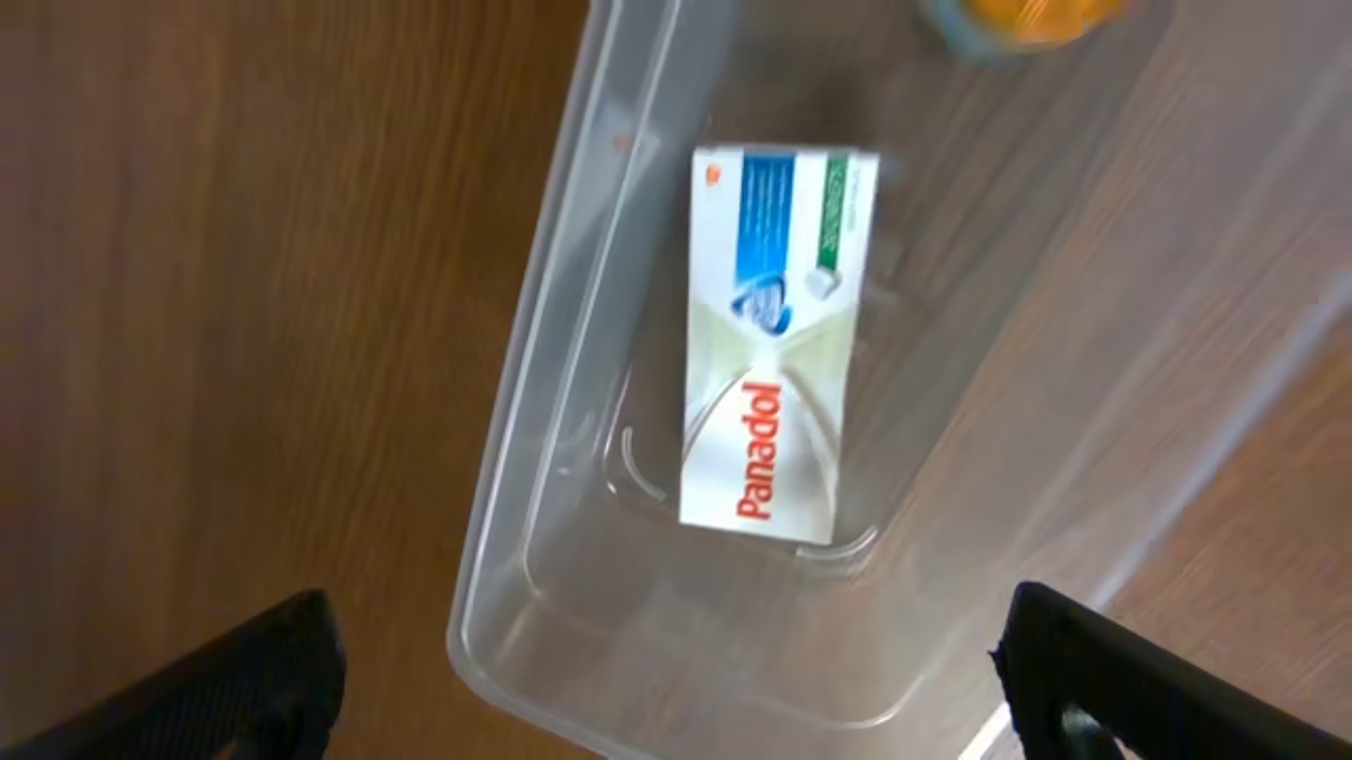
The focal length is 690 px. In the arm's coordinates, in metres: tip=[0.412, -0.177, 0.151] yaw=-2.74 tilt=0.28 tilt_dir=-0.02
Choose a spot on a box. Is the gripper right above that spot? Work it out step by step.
Box: pixel (772, 340)
Going straight down, the gripper lands at: (780, 358)
Gap right in the picture ≈ -0.003 m
Gap up in the picture ≈ 0.006 m
Picture right, in the arm's axes = (cos(yaw), sin(yaw)) = (cos(-2.74), sin(-2.74)) = (-0.920, -0.391)
Picture up, in the arm's axes = (-sin(yaw), cos(yaw)) = (0.391, -0.920)
Move = gap right × picture right + gap up × picture up = -0.003 × (-0.920, -0.391) + 0.006 × (0.391, -0.920) = (0.005, -0.004) m
Goal = tip + move = (0.412, -0.177) + (0.005, -0.004) = (0.417, -0.181) m
Length of the move = √(0.005² + (-0.004)²) = 0.006 m
Lined up (within 0.02 m)? 0.006 < 0.02, so yes
